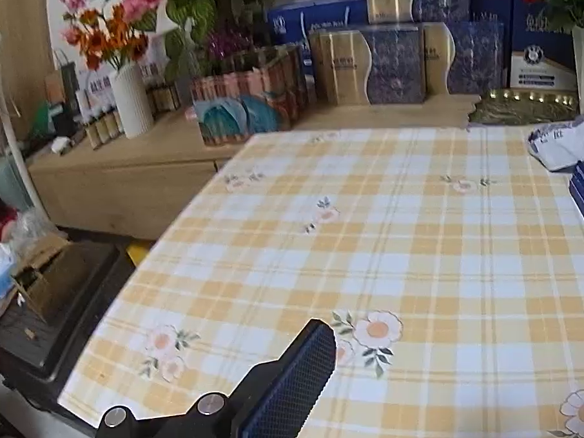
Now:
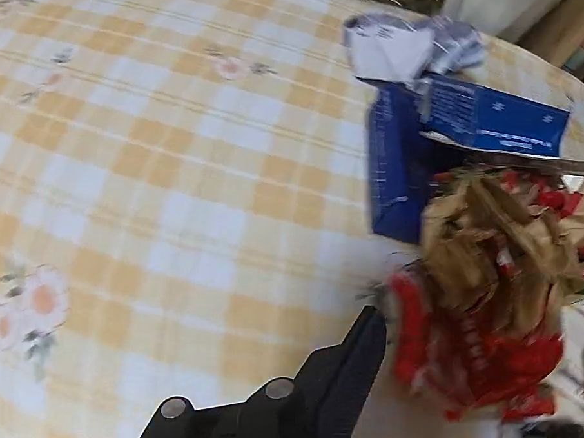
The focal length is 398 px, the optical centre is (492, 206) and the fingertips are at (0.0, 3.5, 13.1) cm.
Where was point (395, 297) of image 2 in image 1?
out of view
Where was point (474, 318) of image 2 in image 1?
out of view
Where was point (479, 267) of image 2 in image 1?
out of view
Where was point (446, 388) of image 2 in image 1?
out of view
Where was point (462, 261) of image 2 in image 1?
out of view
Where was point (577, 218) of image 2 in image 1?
out of view
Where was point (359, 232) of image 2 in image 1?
out of view
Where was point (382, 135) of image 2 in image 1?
out of view
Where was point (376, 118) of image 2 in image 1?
[576, 185]
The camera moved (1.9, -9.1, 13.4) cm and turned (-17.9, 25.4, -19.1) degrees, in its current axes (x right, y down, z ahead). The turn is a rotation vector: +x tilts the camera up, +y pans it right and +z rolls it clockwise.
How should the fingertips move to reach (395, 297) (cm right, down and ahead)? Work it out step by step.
In image 1: out of view, so can't triangulate
Depth: about 19.4 cm
Right of the camera: about -4.9 cm
Down from the camera: about 4.6 cm
From the fingertips = (right, down, depth) - fingertips = (-4.9, 4.6, 19.4) - (0.0, 3.5, 13.1) = (-4.9, 1.1, 6.3) cm
Is that point where the fingertips would close? no
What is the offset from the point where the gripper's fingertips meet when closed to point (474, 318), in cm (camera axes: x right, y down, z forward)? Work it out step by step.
In image 1: out of view, so can't triangulate
Depth: about 19.0 cm
Right of the camera: about -0.9 cm
Down from the camera: about 5.5 cm
From the fingertips = (right, down, depth) - fingertips = (-0.9, 5.5, 19.0) - (0.0, 3.5, 13.1) = (-0.9, 2.0, 5.9) cm
Is that point where the fingertips would close? no
